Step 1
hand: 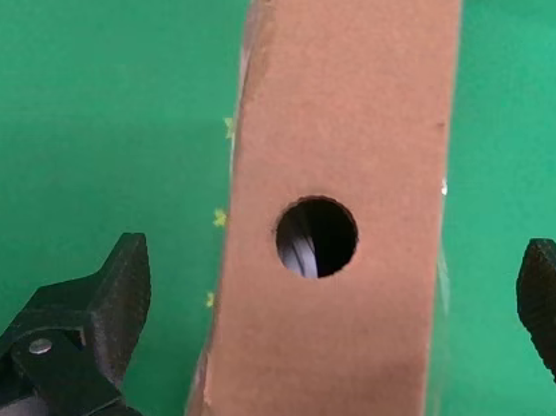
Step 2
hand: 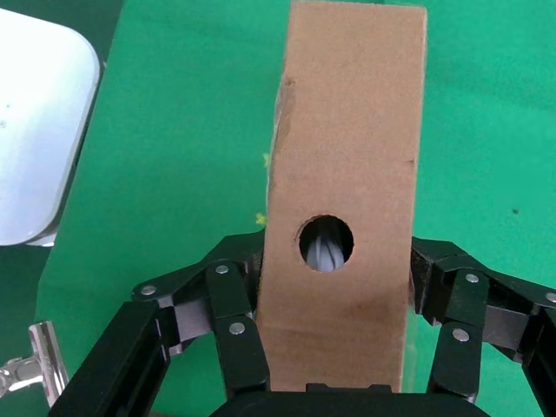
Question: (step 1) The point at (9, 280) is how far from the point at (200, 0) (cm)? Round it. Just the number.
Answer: 21

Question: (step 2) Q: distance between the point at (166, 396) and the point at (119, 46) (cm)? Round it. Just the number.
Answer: 34

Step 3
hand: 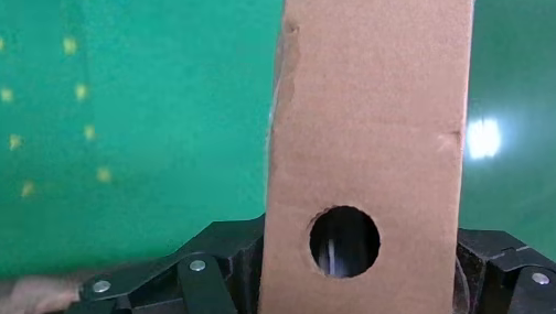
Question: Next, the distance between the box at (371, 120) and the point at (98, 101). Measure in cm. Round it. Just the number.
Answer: 50

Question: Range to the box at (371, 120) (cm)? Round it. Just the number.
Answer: 12

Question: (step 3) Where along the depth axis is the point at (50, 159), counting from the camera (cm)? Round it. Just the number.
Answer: 53

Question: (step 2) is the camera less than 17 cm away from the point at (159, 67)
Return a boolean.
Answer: False

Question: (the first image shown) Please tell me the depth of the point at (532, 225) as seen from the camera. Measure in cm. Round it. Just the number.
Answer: 37

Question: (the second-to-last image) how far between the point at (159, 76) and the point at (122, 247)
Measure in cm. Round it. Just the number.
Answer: 17

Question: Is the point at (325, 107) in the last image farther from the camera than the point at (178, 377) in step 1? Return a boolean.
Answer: False

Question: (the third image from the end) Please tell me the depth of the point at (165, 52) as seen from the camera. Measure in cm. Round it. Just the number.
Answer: 38

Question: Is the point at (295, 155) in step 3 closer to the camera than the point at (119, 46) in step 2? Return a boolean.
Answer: True

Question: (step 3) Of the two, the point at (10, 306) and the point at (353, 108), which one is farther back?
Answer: point at (10, 306)

